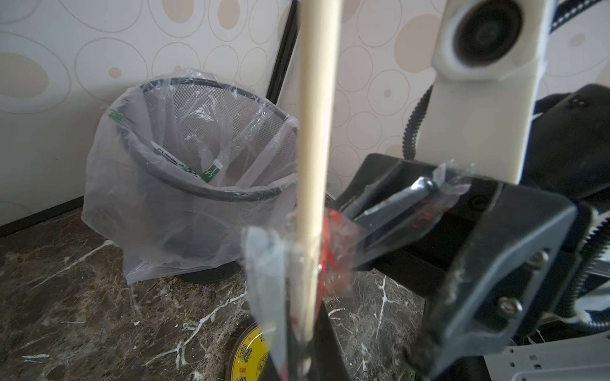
Going straight from the bin at column 165, row 224 to the point at column 257, row 127 covers 212 mm.
Looking at the point at column 481, row 199 and the bin at column 165, row 224, the one further back is the bin at column 165, row 224.
The point at column 510, row 149 has a depth from the camera of 102 mm.
The range from the camera to the point at column 550, row 217 is 74 mm.
Going straight from the point at column 192, row 256 to the point at column 550, row 217 covers 309 mm.
